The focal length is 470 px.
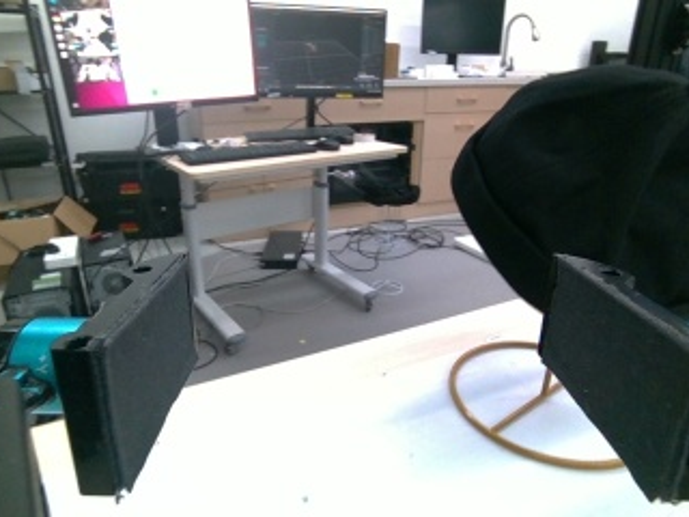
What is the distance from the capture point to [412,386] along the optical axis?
1.351 ft

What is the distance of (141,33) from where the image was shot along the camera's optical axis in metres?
1.400

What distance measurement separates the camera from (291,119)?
2497mm

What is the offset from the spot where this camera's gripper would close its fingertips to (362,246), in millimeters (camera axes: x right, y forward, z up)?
(92, 2454, 72)

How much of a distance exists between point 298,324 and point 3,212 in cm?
157.3

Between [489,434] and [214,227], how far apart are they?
1.602 meters

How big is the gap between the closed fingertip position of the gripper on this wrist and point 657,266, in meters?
0.224

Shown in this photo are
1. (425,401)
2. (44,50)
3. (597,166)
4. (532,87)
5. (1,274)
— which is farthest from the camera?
(44,50)

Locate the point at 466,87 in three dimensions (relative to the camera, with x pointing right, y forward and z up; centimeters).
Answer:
(73.2, 285.7, 103.7)

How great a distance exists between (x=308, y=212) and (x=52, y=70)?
164.5 cm

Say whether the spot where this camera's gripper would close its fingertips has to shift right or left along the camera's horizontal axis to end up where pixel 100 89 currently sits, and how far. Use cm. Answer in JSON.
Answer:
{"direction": "left", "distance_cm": 74.8}

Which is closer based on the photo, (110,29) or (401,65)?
(110,29)

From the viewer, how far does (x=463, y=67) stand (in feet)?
10.313

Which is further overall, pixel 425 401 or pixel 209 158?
pixel 209 158

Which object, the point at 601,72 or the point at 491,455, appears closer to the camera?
the point at 601,72

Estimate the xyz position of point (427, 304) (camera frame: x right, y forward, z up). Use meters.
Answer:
(0.340, 1.956, -0.191)

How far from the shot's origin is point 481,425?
36.2cm

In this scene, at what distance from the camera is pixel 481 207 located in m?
0.291

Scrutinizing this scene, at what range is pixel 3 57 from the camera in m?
2.404

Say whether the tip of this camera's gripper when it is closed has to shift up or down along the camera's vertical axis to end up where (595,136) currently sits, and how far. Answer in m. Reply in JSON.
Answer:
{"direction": "up", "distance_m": 0.077}

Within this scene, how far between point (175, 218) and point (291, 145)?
4.334 ft

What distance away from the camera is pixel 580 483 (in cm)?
31.9

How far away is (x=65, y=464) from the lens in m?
0.325

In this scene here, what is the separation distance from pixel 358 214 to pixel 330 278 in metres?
0.876

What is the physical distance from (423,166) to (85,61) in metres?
2.015

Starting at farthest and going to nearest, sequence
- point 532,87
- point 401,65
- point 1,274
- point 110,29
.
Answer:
point 401,65 → point 1,274 → point 110,29 → point 532,87

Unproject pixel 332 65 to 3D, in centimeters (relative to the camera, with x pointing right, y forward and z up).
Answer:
(-4.8, 181.9, 75.2)
